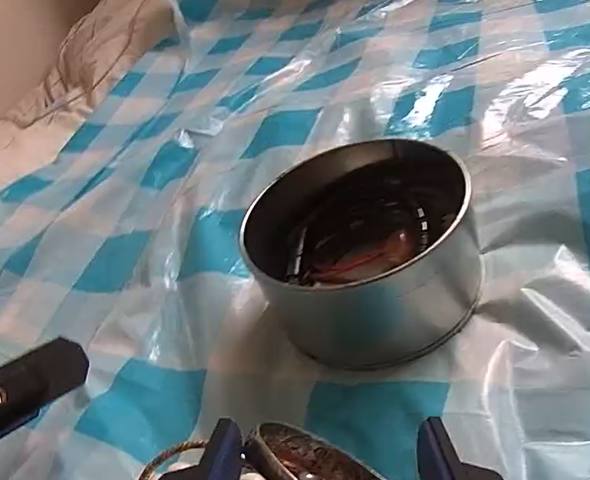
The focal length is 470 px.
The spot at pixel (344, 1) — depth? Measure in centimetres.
64.4
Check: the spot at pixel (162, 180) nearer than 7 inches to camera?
No
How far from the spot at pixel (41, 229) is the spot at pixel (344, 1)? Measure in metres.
0.522
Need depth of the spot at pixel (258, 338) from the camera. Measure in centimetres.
21.7
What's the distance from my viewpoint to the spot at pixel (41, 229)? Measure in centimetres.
38.3
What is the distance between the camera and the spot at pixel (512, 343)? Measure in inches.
6.4
